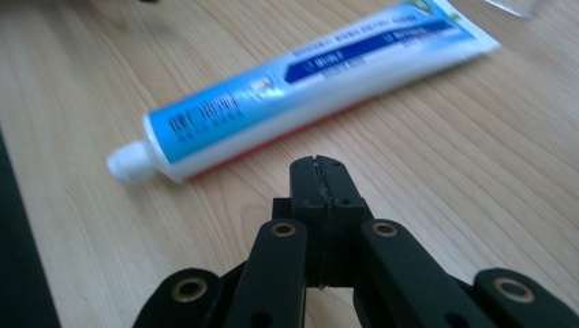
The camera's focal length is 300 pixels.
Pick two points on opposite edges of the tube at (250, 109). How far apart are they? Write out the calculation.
Real size ≈ 21.4 cm
Endpoints: (110, 169), (467, 17)
Size in the image = sqrt((467 - 110)^2 + (169 - 17)^2) = 388 px
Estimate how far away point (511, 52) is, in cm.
17.2
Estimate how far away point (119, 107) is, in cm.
18.6
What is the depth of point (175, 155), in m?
0.132
